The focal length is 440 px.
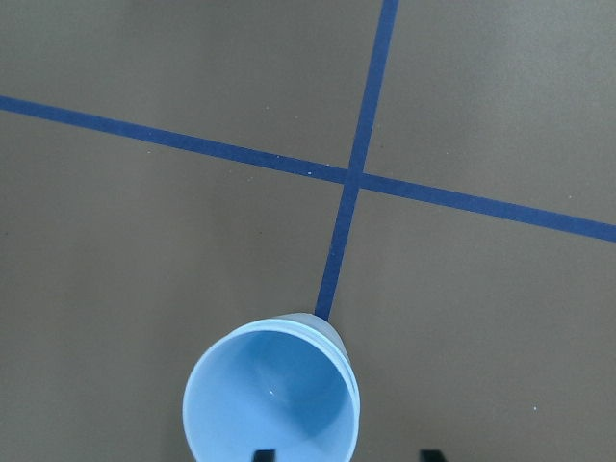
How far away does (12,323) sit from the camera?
0.32m

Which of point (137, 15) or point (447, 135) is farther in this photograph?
point (137, 15)

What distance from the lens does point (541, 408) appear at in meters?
0.27

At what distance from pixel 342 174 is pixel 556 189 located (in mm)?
132

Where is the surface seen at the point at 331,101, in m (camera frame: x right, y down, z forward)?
(0.015, -0.083, 0.289)

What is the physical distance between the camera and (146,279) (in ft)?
0.99

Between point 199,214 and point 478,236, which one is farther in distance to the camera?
point 199,214

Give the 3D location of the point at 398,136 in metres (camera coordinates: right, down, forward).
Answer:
(0.058, -0.060, 0.284)

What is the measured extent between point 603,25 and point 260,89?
216 mm

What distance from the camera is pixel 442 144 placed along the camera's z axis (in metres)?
0.28

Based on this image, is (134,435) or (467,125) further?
(134,435)

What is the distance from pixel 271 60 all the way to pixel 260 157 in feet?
0.21

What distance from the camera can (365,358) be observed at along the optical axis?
28.4cm

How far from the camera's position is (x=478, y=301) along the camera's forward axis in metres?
0.28

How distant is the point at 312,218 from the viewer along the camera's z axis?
29.0cm

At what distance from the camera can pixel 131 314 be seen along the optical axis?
0.30 m

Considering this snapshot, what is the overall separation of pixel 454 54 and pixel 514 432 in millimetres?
238

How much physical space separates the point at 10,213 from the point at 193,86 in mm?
161

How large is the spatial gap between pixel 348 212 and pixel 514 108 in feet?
0.40

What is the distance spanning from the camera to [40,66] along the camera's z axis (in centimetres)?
31.6

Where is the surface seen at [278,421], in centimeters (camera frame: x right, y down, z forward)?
(-1.8, 11.6, 26.8)
